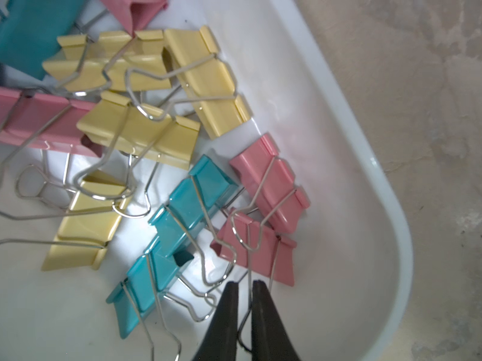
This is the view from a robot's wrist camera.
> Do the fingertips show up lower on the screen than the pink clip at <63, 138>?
yes
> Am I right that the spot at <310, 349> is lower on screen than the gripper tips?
yes
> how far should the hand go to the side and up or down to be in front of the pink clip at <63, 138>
9.2 centimeters left; 5.9 centimeters up
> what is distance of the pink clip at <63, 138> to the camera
10.1 centimeters
